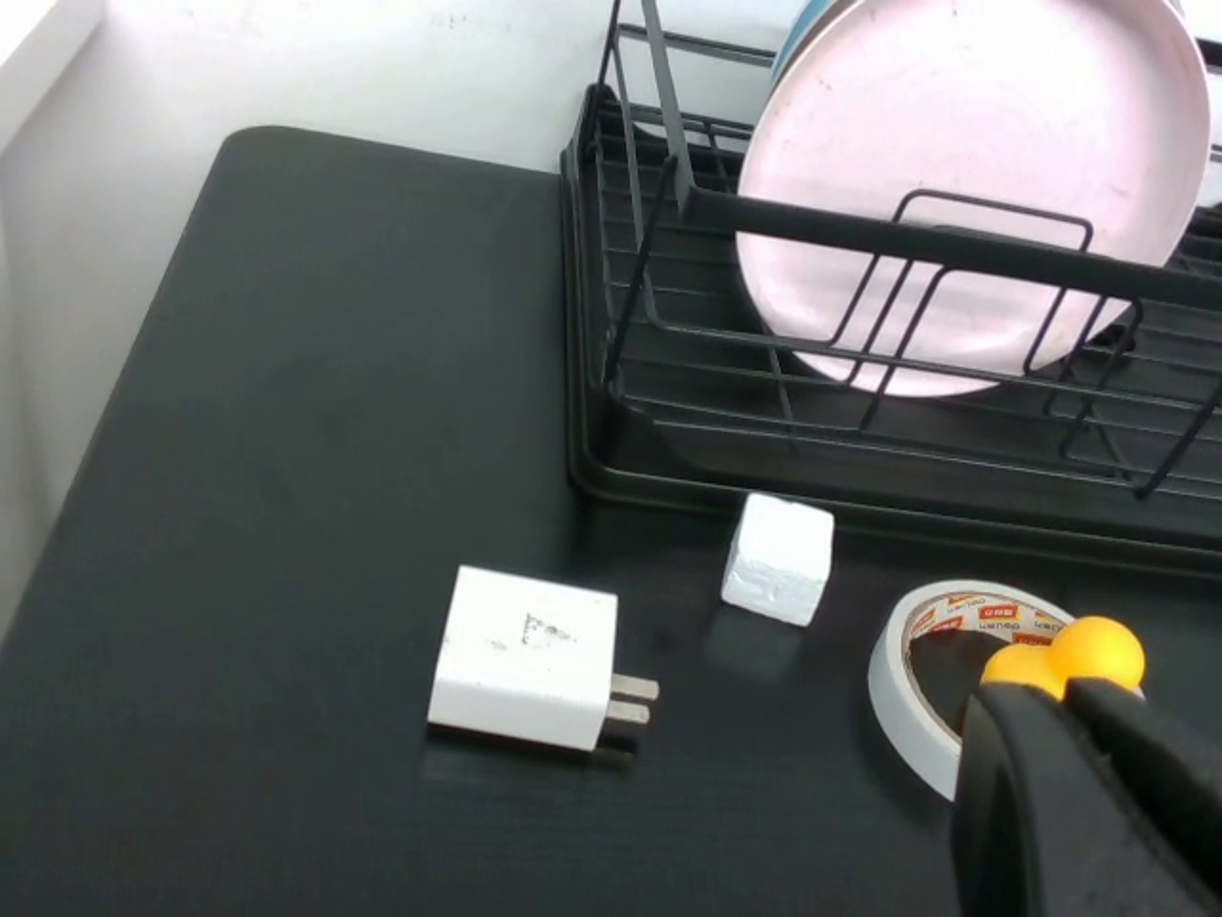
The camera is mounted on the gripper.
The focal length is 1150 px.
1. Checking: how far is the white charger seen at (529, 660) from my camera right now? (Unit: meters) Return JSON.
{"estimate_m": 0.358}
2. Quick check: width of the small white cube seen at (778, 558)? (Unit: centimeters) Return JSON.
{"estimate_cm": 3.6}
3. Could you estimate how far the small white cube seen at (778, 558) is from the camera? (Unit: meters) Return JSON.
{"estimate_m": 0.414}
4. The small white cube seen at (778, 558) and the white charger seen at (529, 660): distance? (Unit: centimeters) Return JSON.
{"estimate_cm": 10.6}
